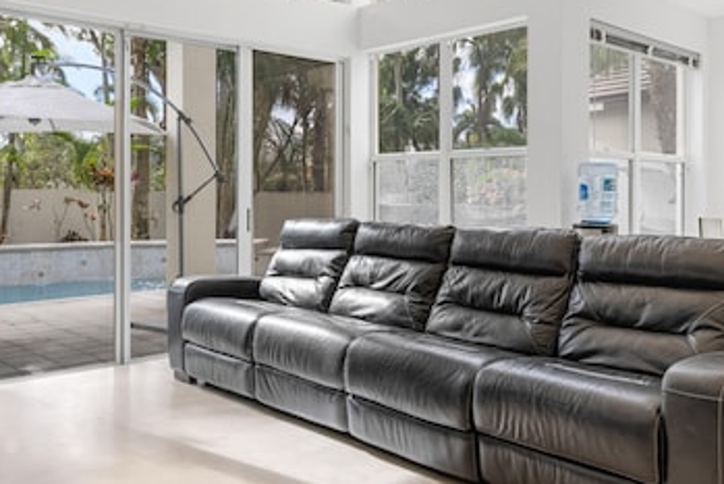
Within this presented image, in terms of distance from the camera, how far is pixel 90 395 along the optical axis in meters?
4.47

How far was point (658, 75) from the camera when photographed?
6003 mm

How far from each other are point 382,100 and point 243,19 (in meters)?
1.47

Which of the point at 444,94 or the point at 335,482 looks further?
the point at 444,94

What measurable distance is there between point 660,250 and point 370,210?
381 centimetres

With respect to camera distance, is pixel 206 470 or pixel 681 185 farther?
pixel 681 185

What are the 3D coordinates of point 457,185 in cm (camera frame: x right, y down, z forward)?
(79, -47, 585)

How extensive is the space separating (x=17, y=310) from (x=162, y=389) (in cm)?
128

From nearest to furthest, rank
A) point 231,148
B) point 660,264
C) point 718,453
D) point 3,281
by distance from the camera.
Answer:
point 718,453, point 660,264, point 3,281, point 231,148

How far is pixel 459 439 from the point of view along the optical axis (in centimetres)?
293

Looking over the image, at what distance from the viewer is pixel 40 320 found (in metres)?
5.37

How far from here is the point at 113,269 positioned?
17.3ft

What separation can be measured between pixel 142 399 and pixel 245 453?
119 cm

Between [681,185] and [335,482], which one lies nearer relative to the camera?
[335,482]

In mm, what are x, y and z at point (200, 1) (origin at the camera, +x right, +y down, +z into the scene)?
(-1221, -1834, 5439)

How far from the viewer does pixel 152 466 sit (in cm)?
331

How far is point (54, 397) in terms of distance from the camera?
14.6ft

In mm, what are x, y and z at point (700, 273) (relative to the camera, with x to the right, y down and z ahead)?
(1353, 123, 2809)

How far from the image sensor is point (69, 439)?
3694 mm

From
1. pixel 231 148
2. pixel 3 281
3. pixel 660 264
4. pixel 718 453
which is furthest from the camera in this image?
pixel 231 148

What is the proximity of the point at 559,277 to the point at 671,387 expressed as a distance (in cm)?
108

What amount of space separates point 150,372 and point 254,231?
1453 millimetres

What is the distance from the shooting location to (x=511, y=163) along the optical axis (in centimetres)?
542
